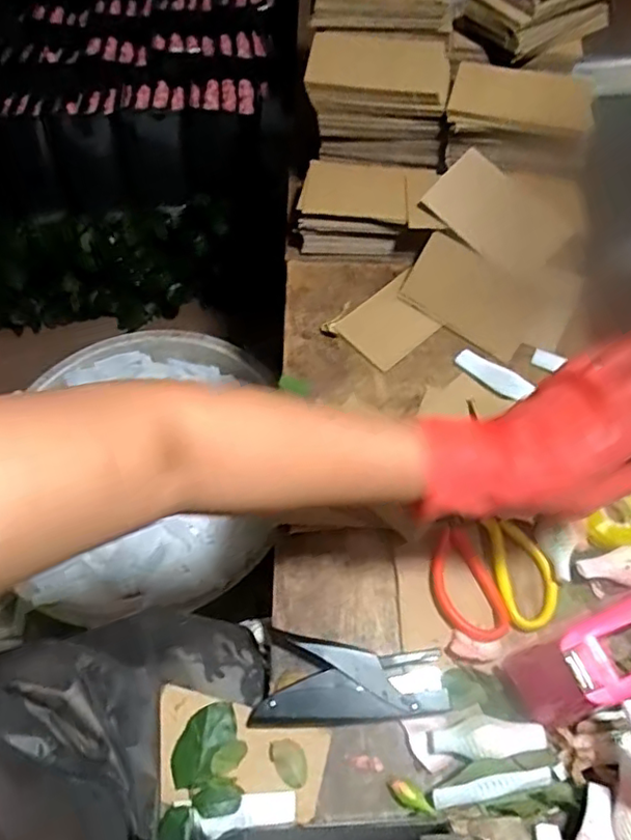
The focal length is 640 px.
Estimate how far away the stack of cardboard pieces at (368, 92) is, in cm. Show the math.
Edge pixels: (304, 84), (449, 84)
True size ≈ 15.8 cm
Apparent size = 449 - 304 = 145 px
Depth = focal length × true size / apparent size = 640 × 15.8 / 145 = 69.7 cm
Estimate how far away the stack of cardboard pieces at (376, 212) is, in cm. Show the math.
Edge pixels: (292, 213), (444, 226)
True size ≈ 17.1 cm
Apparent size = √((444 - 292)² + (226 - 213)²) = 153 px
Depth = focal length × true size / apparent size = 640 × 17.1 / 153 = 71.5 cm
